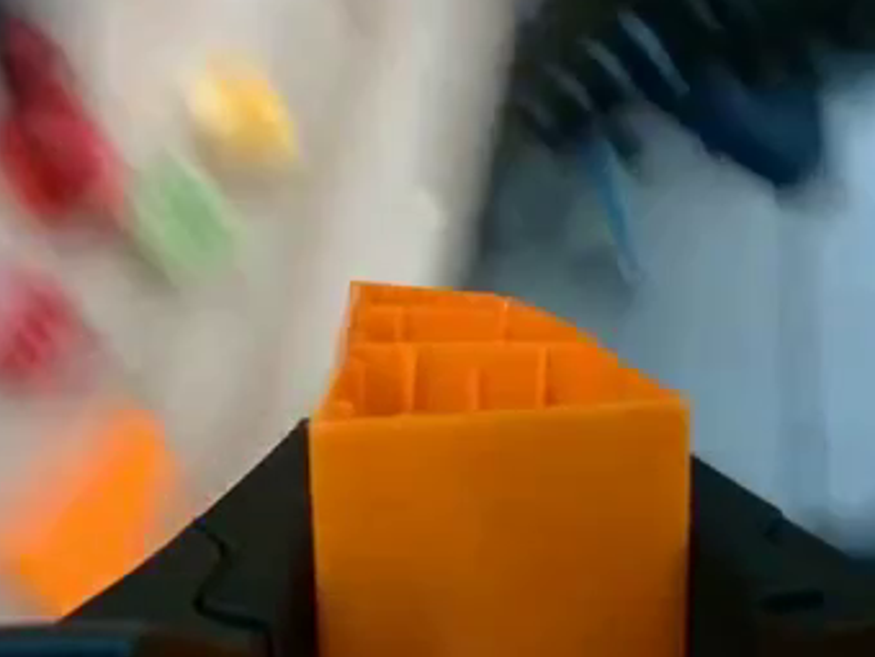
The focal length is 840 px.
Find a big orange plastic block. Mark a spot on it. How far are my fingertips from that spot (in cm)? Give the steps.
Where the fingertips would meet: at (455, 450), depth: about 11.0 cm
Big orange plastic block: at (500, 449), depth: about 7.2 cm
Forward = object depth - fingertip depth = 7.2 - 11.0 = -3.8 cm
Right of the fingertips: about 0.0 cm
Down from the fingertips: about -0.6 cm
Straight-line distance = sqrt(forward^2 + right^2 + down^2) = sqrt((-3.8)^2 + 0.0^2 + (-0.6)^2) = 3.8 cm
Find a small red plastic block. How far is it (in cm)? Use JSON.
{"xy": [29, 336], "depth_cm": 29.5}
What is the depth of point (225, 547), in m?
0.070
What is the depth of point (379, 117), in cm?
44.9
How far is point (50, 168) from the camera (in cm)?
30.6
